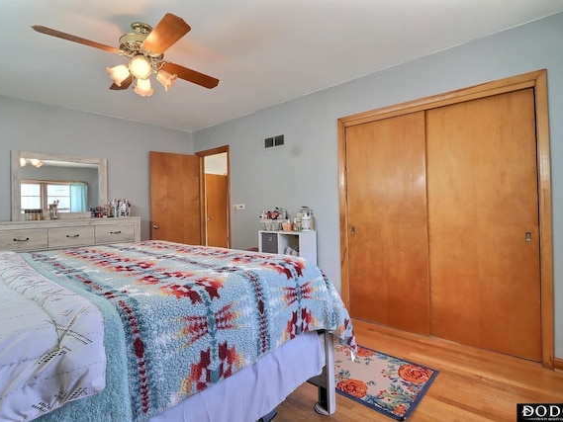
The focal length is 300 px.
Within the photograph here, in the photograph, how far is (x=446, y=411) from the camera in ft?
5.53

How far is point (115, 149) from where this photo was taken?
392 cm

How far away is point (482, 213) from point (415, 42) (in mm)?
1462

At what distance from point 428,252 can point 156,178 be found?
11.9ft

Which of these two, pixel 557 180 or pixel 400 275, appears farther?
pixel 400 275

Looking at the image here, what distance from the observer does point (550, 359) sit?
2.12 meters

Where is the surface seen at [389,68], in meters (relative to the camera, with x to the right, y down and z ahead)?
(1.00, -1.33, 2.80)

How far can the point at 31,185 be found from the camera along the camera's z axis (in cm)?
329

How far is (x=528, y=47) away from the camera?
218 centimetres

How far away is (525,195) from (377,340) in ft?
5.32

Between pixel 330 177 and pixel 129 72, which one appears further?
pixel 330 177

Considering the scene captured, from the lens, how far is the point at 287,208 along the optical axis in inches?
142

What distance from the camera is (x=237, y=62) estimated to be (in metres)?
2.61

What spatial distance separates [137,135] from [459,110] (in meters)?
3.90

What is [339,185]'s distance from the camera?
313 centimetres

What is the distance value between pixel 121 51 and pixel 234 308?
5.99 ft

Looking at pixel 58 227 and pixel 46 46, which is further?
pixel 58 227

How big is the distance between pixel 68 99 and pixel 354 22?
3.12 metres

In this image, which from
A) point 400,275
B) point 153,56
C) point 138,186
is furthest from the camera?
point 138,186

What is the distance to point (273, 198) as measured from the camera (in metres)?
3.75

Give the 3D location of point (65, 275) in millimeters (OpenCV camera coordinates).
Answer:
(-1002, 299, 1339)

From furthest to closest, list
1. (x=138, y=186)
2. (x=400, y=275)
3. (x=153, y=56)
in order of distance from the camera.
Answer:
(x=138, y=186) → (x=400, y=275) → (x=153, y=56)

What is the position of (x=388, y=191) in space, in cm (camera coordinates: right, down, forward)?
(102, -19, 287)
